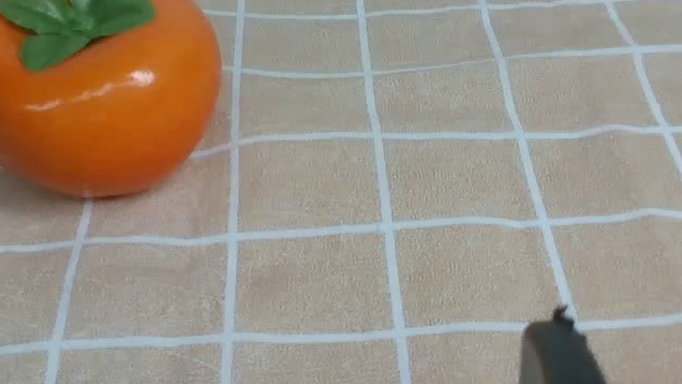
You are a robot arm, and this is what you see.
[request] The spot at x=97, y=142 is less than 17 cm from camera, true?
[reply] no
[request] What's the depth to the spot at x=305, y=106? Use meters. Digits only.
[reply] 0.350
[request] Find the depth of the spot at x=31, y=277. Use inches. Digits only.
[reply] 11.6
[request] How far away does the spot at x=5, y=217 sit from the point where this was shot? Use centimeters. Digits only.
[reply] 31.5
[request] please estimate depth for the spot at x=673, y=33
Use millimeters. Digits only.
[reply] 376
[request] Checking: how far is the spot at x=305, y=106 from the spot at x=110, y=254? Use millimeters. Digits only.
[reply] 92
